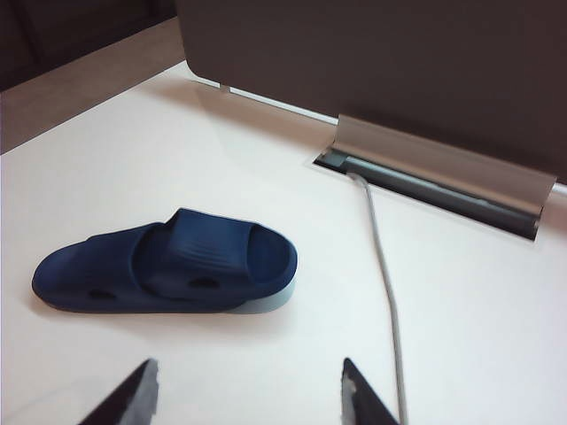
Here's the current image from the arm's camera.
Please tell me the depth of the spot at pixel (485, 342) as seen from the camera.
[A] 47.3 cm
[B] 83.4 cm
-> [A]
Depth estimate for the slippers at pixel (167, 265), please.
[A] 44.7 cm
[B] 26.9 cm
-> [A]
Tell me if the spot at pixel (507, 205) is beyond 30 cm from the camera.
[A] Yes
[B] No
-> [A]
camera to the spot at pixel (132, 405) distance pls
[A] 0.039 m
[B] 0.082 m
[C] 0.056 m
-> [B]
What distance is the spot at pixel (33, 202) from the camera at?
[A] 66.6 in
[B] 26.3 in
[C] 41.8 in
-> [B]
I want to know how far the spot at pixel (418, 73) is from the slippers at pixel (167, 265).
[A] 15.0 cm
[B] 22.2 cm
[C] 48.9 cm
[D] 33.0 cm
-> [C]
